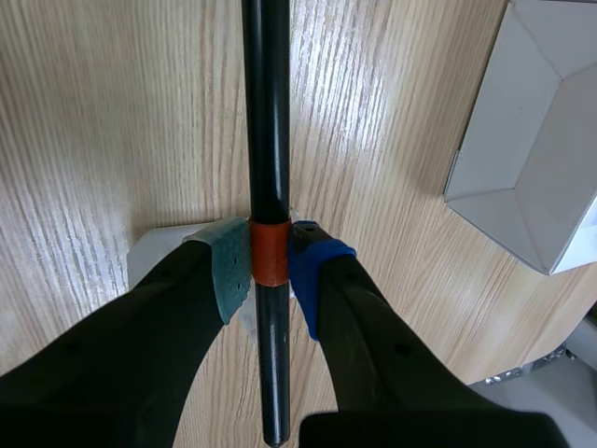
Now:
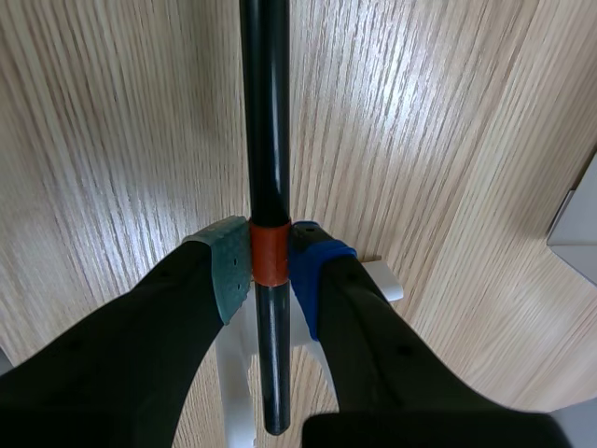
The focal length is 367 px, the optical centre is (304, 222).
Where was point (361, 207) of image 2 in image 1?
hidden
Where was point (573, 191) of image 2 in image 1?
[458, 151]
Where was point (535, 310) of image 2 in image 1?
[447, 270]
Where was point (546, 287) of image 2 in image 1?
[453, 246]
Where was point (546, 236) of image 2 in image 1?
[443, 195]
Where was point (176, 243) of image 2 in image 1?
[87, 185]
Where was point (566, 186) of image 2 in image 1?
[453, 147]
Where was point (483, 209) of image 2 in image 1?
[381, 164]
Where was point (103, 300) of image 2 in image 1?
[13, 244]
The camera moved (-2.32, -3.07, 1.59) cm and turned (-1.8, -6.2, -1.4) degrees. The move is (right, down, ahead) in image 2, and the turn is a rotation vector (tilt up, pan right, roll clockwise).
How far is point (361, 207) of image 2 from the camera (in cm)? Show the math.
Same point in image 1: hidden, so can't triangulate
Estimated depth: about 15.8 cm
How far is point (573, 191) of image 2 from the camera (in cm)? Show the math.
Same point in image 1: (458, 151)
Lens distortion: small
With the camera's turn undone = (458, 151) rotated by (1.8, 6.2, 1.4) degrees = (510, 139)
Disparity in x = 510 - 573 = -63 px
Pixels from centre = 510 - 304 = 206 px
Depth = (focal length * move right - pixels from centre * move ahead) / disparity = (367 * (-2.32) - 206 * 1.59) / (-63) = (-851.44 - 327.54) / (-63) = -1178.98 / (-63) = 18.7 cm
